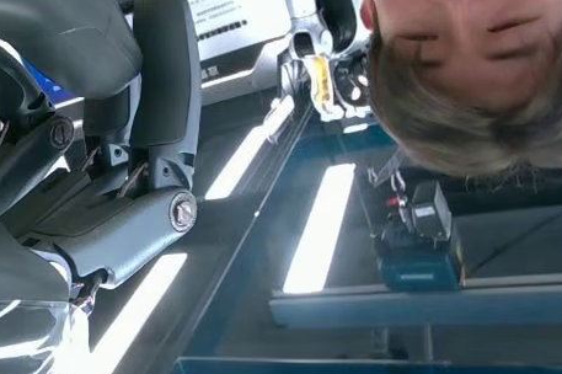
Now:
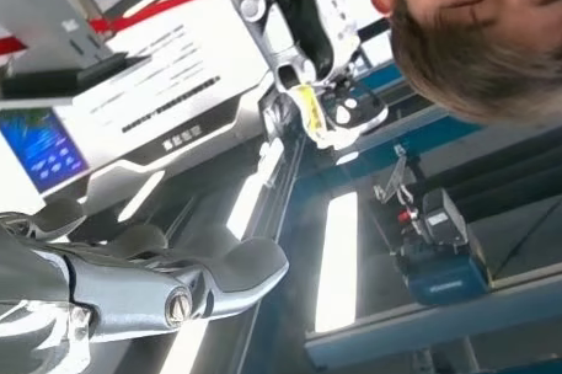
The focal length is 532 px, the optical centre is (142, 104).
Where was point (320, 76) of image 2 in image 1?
[337, 49]
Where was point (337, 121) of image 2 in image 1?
[346, 96]
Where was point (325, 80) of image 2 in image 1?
[342, 53]
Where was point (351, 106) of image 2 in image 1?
[364, 84]
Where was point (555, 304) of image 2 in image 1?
[520, 313]
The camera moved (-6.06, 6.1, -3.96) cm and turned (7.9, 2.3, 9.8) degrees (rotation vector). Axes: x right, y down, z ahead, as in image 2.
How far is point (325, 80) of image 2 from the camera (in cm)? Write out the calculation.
Match in image 1: (342, 53)
Lens distortion: small
With the camera's turn undone = (342, 53) rotated by (-7.9, -2.3, -9.8) degrees = (311, 96)
Disparity in y = 96 - 80 = 16 px
Pixels from centre = 96 - 104 = -8 px
Depth = (focal length * move down - pixels from centre * move ahead) / disparity = (532 * 6.1 - (-8) * (-3.96)) / 16 = (3245.2 - 31.68) / 16 = 3213.52 / 16 = 200.8 cm
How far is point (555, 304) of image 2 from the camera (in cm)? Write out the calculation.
Match in image 1: (520, 313)
Lens distortion: too large to triangulate
Depth: about 198.5 cm
